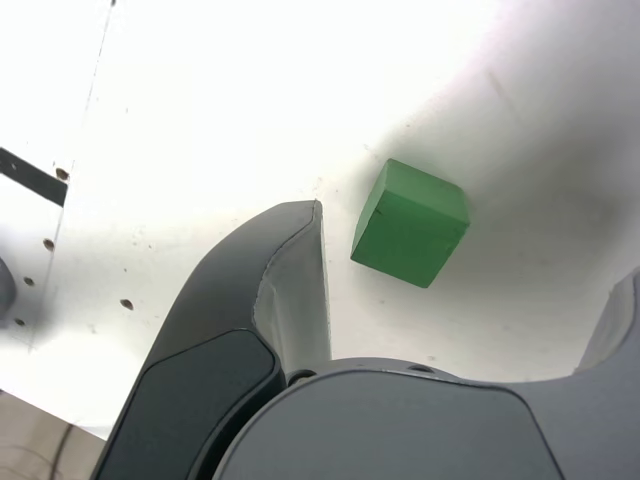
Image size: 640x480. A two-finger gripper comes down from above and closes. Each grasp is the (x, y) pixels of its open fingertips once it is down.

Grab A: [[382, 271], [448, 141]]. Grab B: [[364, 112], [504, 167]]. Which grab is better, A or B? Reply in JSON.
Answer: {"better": "A", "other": "misses"}

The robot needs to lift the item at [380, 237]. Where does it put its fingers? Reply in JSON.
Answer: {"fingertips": [[342, 188], [470, 235]]}

